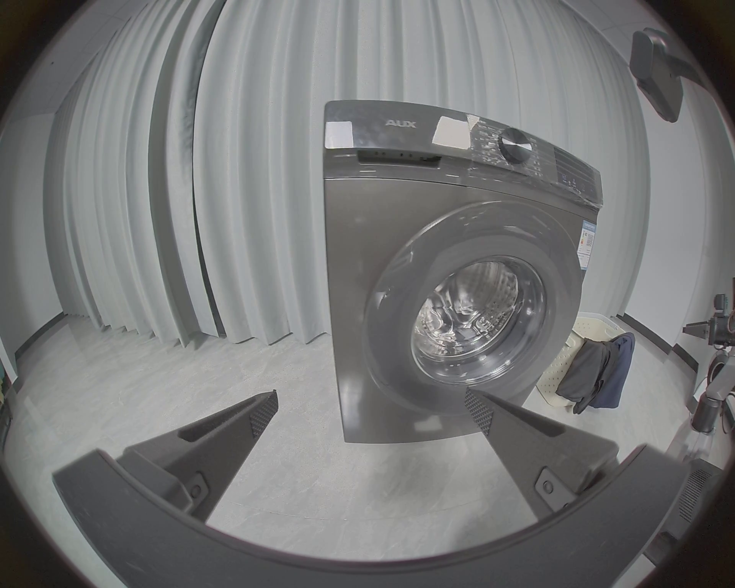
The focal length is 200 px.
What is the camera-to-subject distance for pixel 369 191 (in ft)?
0.867

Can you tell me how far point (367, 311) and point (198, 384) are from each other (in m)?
0.932

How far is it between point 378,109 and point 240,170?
0.728 metres

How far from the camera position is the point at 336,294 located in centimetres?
33.2

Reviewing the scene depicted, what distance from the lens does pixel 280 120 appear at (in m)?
0.589

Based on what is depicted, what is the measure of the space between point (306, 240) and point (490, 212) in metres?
0.758

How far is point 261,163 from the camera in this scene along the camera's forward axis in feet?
2.293

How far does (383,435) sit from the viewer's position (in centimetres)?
51.0

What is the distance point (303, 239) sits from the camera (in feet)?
2.744

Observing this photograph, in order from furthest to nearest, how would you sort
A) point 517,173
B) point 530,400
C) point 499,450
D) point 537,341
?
point 530,400
point 537,341
point 517,173
point 499,450

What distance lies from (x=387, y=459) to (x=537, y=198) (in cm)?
75.2

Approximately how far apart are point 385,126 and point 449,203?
14.3cm

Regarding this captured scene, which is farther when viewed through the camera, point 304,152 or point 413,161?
point 304,152

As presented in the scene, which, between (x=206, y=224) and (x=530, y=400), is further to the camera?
(x=206, y=224)

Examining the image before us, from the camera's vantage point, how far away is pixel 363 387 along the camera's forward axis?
1.371 feet

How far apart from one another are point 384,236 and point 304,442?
0.666m

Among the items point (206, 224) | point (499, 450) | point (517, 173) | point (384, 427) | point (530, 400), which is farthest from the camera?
point (206, 224)

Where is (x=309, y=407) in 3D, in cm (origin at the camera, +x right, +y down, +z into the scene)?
(-21.4, 42.8, 67.4)

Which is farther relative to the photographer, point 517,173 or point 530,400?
point 530,400

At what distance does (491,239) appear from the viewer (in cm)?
27.2

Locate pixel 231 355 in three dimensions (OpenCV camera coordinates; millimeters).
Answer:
(-709, 324, 895)

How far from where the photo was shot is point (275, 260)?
2.928 feet

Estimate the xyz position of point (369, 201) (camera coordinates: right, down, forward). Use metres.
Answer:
(0.005, -0.132, 0.270)
